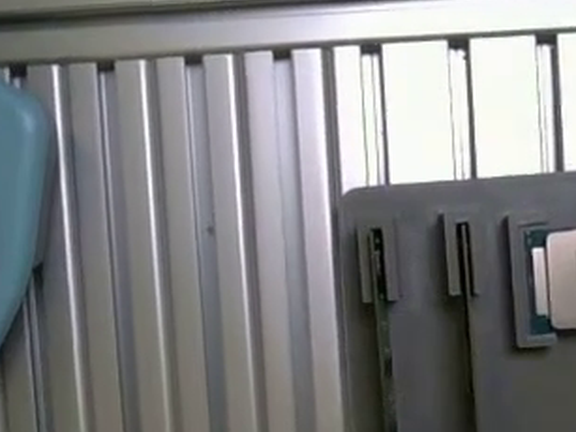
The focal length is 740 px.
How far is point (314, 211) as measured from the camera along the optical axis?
34.1cm

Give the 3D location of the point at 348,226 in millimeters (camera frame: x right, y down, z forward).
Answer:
(27, 5, 334)

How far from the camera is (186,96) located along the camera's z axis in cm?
35.4

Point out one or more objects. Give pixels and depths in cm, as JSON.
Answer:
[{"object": "ram", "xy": [468, 380], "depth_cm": 31.5}]

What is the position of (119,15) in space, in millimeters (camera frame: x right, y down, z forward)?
(-76, -91, 364)

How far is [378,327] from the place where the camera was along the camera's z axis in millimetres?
311

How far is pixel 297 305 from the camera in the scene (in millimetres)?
341

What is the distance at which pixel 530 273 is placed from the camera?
0.307 m

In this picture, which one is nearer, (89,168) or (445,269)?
(445,269)

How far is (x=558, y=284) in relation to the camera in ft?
0.990

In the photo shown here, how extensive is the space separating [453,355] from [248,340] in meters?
0.094

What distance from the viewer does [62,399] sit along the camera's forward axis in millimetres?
351

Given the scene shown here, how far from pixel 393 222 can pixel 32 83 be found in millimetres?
179

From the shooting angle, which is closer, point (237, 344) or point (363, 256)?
point (363, 256)

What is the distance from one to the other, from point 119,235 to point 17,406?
0.092 meters

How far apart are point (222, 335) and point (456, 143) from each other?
5.46 inches

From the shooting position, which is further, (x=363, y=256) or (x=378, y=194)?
(x=378, y=194)

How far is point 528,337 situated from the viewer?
1.001 feet
